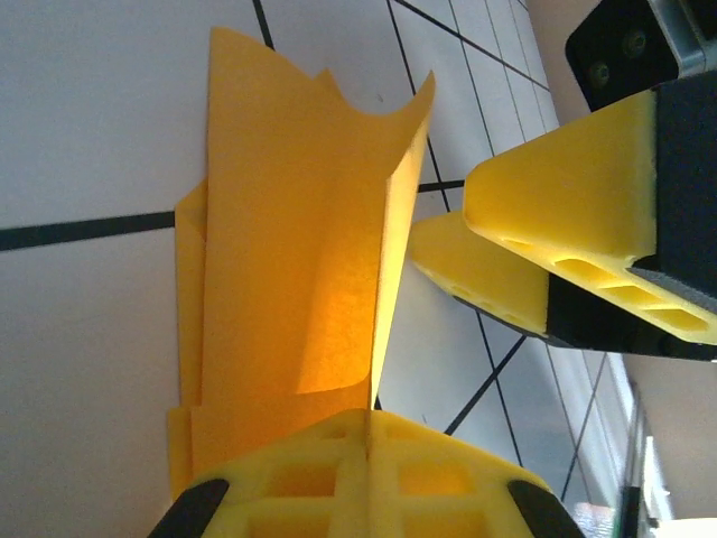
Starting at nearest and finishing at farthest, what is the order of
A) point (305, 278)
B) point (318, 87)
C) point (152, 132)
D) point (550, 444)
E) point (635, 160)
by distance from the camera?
point (635, 160), point (152, 132), point (305, 278), point (318, 87), point (550, 444)

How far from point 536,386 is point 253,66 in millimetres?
240

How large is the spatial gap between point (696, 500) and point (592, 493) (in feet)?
1.397

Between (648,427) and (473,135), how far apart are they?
538 millimetres

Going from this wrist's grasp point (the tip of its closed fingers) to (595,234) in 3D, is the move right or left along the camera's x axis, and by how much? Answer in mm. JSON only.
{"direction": "right", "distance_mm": 43}

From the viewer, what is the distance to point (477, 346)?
0.218 m

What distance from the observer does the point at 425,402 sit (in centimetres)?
17.0

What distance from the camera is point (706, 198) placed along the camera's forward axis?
0.079 m

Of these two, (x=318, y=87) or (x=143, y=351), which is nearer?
(x=143, y=351)

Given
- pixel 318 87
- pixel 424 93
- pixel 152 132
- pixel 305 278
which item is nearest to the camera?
pixel 152 132

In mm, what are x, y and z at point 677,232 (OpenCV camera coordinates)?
(57, -7, 78)

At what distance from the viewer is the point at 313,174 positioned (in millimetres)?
143

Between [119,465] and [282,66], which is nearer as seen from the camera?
[119,465]

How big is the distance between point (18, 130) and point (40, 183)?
10 millimetres

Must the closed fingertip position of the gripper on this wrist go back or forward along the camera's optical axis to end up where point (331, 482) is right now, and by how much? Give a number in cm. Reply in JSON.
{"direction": "back", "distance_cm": 2.2}

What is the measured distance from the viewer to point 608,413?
425 millimetres

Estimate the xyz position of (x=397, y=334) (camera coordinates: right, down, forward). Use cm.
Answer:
(1.5, 2.3, 16.5)

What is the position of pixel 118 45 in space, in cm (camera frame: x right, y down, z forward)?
(-5.4, -5.1, 9.9)

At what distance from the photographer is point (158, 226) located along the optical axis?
99mm

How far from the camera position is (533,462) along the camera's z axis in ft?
0.806

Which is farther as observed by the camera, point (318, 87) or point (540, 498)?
point (318, 87)

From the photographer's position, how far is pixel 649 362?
23.37 inches

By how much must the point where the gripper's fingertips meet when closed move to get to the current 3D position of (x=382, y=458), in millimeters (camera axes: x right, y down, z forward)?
(3, -4, -23)

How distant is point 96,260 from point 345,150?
9.5 cm

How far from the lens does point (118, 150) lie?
95 mm

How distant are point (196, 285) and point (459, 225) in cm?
10.4

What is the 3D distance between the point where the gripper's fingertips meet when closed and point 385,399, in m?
0.058
